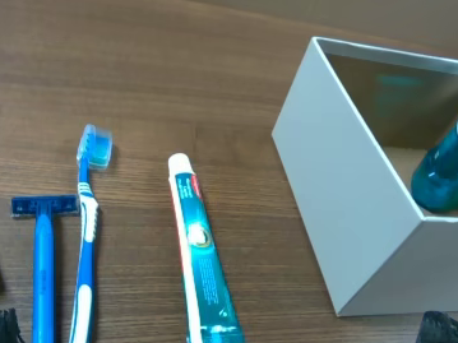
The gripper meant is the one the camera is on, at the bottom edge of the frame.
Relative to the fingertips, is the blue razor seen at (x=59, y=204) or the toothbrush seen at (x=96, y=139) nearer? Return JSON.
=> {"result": "blue razor"}
